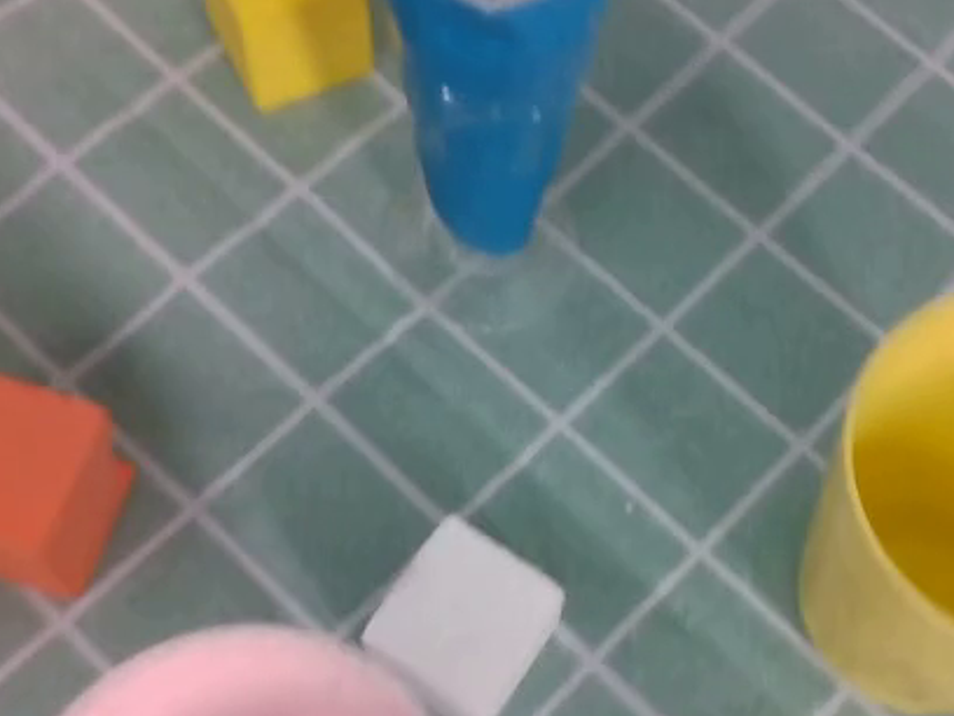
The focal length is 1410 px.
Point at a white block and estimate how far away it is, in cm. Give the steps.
Location: (471, 614)
Endpoints: (398, 581), (527, 667)
Span in pixels = sqrt((527 - 398)**2 + (667 - 581)**2) = 155 px
Actual span ~ 3.5 cm
Depth = focal length * actual span / span in pixels = 1410 * 3.5 / 155 = 31.8 cm
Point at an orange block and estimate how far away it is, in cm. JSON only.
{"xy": [8, 490], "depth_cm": 31.7}
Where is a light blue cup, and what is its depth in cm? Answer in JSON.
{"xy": [475, 22], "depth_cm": 27.6}
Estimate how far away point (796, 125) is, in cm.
41.6
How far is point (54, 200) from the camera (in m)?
0.39
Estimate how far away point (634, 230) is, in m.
0.40
